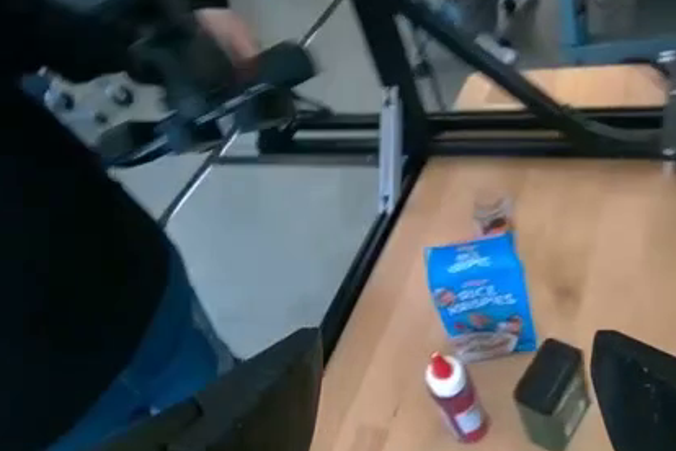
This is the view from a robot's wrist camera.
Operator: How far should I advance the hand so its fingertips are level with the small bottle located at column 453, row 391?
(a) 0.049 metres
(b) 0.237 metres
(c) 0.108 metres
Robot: (b)
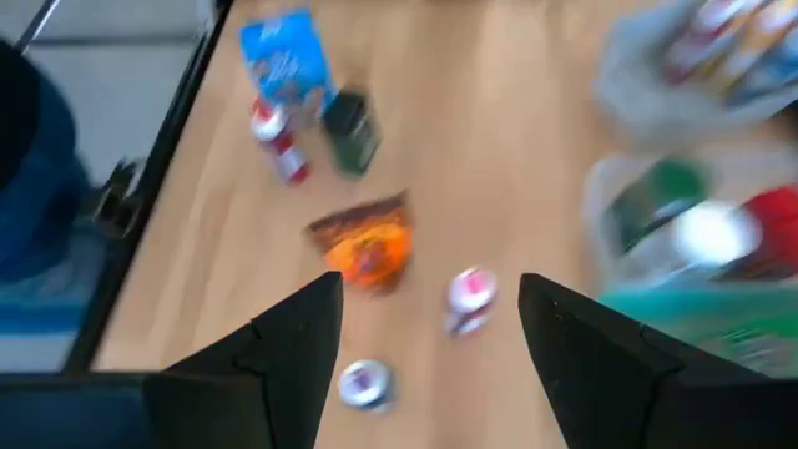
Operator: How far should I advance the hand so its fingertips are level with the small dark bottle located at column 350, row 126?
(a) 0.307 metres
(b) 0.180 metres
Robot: (a)
